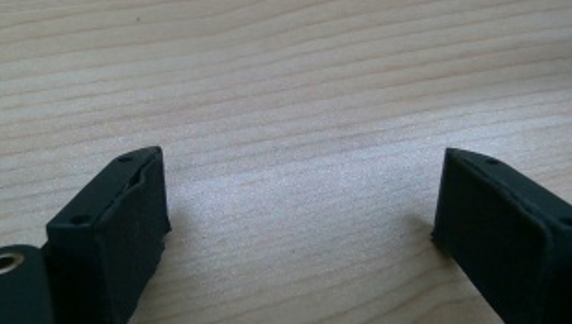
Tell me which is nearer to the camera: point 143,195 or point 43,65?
point 143,195

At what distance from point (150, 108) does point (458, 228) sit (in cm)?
9.1

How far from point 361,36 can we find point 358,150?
4.6 centimetres

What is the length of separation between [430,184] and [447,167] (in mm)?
26

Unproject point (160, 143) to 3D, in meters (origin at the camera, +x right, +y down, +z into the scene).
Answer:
(-0.037, -0.005, 0.116)

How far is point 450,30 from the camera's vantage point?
143 millimetres

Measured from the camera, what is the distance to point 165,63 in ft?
0.43

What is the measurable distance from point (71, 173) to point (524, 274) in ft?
0.36

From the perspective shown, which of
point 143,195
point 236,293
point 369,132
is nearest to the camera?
point 143,195

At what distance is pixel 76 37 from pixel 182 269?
90 mm

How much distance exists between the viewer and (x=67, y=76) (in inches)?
4.94

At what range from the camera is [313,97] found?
4.99 inches

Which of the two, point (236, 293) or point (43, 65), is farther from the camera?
point (43, 65)

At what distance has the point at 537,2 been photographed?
0.15 meters

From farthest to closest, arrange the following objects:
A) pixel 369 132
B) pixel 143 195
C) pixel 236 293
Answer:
pixel 369 132 → pixel 236 293 → pixel 143 195

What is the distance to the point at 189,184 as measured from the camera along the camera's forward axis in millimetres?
111

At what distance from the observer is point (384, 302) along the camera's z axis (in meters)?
0.10

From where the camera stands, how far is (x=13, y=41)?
0.13 m

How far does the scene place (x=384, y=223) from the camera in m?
0.11

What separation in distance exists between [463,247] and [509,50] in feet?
0.29

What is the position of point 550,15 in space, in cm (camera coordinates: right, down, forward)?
(9.6, -5.3, 14.9)

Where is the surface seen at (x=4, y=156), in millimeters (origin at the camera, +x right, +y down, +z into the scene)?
(-82, -2, 111)
